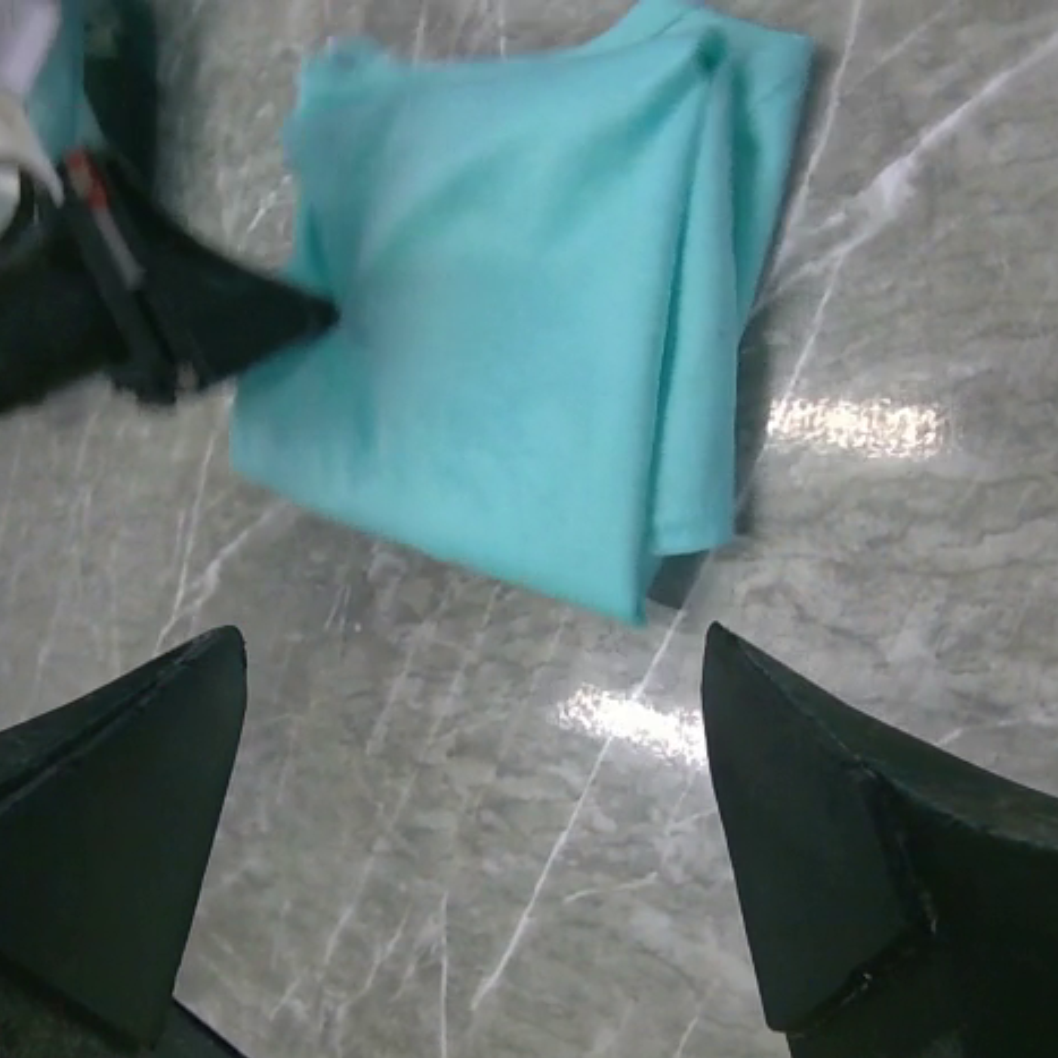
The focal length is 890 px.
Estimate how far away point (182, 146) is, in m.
0.509
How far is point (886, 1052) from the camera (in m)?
0.078
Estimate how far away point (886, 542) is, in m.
0.271
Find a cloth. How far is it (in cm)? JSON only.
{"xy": [535, 232], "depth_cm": 32.0}
